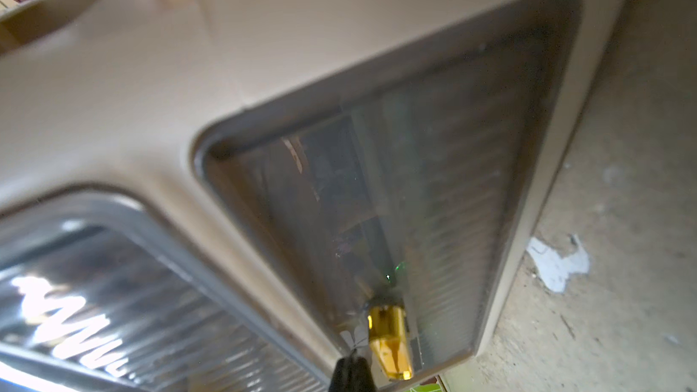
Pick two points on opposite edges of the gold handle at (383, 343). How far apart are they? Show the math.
True size ≈ 1.3 cm
Edges: (369, 346), (407, 340)
Size in pixels = √((407 − 369)² + (346 − 340)²) = 38 px
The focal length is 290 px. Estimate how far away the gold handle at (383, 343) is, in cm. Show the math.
Depth = focal length × true size / size in pixels = 290 × 1.3 / 38 = 9.9 cm
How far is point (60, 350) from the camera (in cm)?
6.1
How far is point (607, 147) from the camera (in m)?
0.07
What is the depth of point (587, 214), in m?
0.08
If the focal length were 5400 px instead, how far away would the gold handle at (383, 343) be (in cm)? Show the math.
Depth = focal length × true size / size in pixels = 5400 × 1.3 / 38 = 184.7 cm
